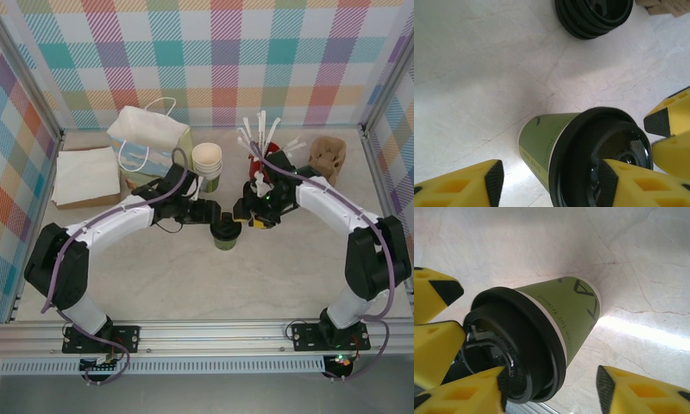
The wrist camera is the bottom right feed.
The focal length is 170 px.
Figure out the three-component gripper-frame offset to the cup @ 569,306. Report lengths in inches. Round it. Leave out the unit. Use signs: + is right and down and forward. [1, -1, 2]
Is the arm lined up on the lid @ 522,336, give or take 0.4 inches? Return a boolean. false
